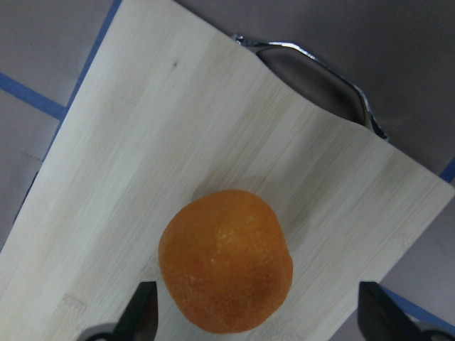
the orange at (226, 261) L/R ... left
